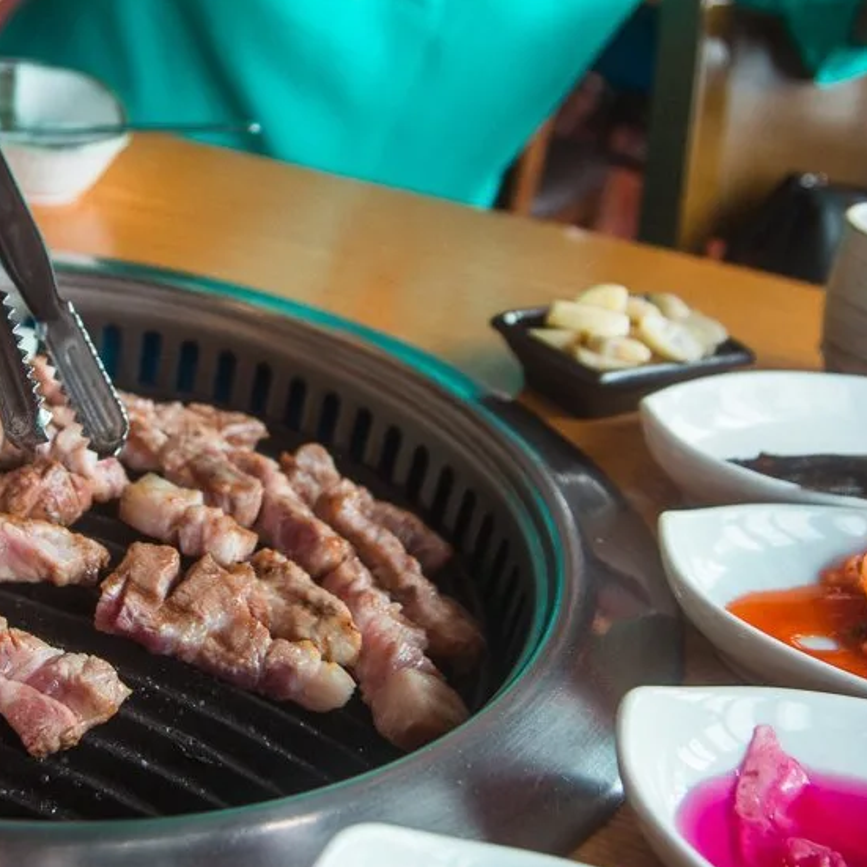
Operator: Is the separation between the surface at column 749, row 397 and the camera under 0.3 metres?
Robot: No.
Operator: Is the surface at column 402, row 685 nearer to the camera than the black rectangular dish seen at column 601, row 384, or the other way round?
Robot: The surface at column 402, row 685.
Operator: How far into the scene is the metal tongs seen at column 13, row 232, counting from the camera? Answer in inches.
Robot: About 22.2 inches.
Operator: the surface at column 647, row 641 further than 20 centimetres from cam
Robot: Yes.
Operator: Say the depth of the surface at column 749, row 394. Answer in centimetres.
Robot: About 60.0 centimetres.
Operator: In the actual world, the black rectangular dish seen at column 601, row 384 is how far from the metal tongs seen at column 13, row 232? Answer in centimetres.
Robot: About 20.7 centimetres.
